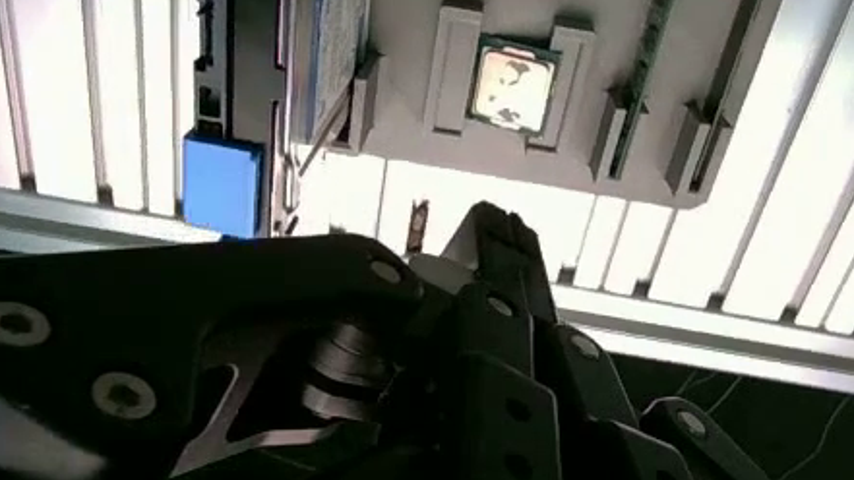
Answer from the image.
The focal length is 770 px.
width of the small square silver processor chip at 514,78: 0.032 metres
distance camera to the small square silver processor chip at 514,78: 0.328 metres
